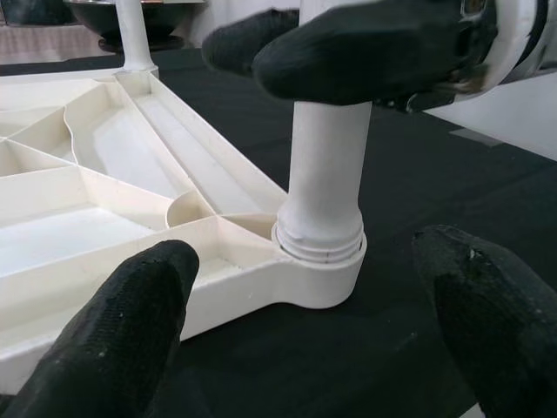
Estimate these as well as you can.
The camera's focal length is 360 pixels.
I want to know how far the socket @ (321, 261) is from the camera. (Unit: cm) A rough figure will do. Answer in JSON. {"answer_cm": 18}
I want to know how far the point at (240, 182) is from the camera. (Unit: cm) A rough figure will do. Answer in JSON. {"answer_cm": 28}
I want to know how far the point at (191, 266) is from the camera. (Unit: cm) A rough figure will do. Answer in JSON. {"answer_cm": 9}
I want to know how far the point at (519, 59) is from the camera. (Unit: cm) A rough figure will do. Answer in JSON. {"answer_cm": 12}
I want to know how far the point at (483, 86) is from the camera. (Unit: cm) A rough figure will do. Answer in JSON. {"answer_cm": 12}
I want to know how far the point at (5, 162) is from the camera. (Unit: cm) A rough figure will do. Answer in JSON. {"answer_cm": 28}
